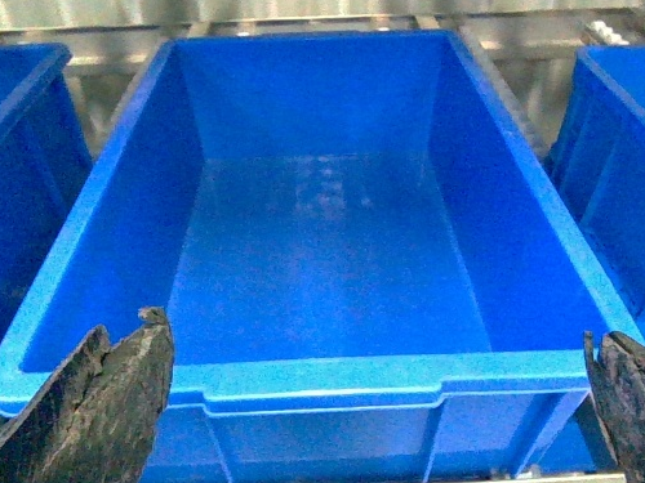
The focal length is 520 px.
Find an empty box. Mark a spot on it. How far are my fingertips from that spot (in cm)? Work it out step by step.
Where the fingertips would meet: pixel (378, 344), depth ≈ 10.0 cm
Empty box: pixel (312, 380), depth ≈ 26.1 cm
Forward = object depth - fingertip depth = 26.1 - 10.0 = 16.1 cm
Right of the fingertips ≈ -2.1 cm
Down from the fingertips ≈ 5.5 cm
Total distance = √(forward² + right² + down²) = √(16.1² + (-2.1)² + 5.5²) = 17.1 cm
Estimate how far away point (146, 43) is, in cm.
104.9
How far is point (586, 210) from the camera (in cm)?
55.9
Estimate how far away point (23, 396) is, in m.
0.252
